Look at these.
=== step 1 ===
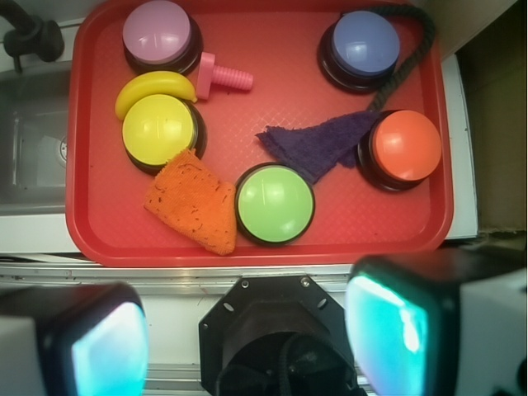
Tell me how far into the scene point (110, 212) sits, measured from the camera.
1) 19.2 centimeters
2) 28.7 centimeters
2)
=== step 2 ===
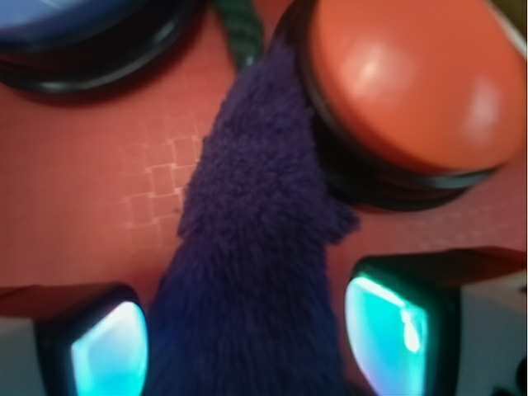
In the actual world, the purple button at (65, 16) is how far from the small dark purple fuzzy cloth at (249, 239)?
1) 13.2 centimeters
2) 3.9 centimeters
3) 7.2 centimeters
3)
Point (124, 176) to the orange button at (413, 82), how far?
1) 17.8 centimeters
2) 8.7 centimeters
2)
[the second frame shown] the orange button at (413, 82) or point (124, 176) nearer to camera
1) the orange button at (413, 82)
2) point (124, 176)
1)
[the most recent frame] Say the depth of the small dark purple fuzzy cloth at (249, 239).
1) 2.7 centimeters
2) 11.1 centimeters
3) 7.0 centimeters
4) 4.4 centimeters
3)
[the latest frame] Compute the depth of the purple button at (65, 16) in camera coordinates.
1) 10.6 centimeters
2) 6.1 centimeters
2)
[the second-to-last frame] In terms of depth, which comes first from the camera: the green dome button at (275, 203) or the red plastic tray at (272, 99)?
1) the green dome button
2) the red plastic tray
1)
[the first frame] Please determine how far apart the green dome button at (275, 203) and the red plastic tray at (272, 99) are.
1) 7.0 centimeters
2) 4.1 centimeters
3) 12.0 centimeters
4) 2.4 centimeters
3)
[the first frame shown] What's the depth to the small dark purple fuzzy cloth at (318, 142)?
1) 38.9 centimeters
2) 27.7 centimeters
2)
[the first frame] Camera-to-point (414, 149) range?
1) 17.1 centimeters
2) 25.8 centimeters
2)
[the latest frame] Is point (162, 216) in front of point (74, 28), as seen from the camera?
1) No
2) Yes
1)
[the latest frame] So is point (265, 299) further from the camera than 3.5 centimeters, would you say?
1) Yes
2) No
1)
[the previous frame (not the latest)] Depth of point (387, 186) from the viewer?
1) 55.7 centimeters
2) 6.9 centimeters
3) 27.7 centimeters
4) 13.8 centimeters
3)
